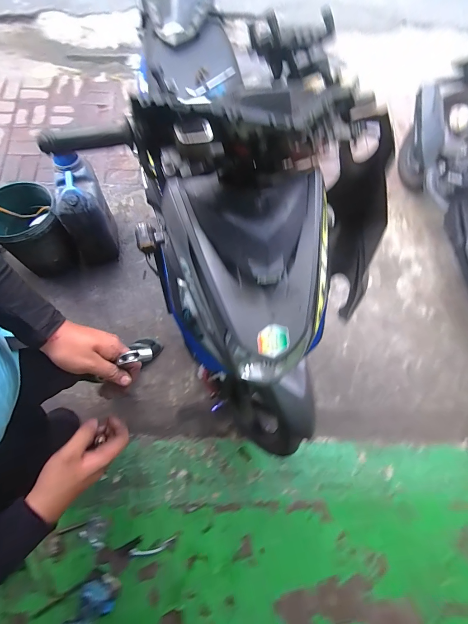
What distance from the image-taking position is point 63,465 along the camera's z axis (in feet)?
1.275

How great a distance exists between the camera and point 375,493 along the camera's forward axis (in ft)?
3.723

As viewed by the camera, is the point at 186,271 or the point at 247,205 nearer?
the point at 247,205

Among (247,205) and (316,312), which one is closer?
(247,205)

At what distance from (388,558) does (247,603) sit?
0.514m

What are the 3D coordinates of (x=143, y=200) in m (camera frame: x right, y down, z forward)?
(-0.544, -0.666, 1.701)

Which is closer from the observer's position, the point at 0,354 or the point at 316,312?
the point at 0,354

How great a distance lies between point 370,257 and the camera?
2.361 feet

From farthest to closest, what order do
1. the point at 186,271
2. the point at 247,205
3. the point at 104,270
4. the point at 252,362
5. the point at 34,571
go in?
the point at 104,270
the point at 34,571
the point at 252,362
the point at 186,271
the point at 247,205

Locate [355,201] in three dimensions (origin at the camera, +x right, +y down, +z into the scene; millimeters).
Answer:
(295, -271, 727)

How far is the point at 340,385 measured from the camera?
4.278ft

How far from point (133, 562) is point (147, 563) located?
47mm

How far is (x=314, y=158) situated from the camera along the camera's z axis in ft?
1.883

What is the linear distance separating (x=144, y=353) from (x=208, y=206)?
30.1 centimetres

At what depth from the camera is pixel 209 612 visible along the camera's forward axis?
40.22 inches

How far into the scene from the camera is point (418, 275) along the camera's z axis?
5.152ft

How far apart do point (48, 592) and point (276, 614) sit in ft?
2.546

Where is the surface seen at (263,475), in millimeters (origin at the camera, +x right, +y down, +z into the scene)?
(110, 615, 1144)

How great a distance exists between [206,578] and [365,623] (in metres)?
0.542

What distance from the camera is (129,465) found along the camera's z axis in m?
1.119

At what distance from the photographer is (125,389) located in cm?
123.7

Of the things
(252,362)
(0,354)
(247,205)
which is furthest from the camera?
(252,362)

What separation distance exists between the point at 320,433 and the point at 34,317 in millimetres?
1171
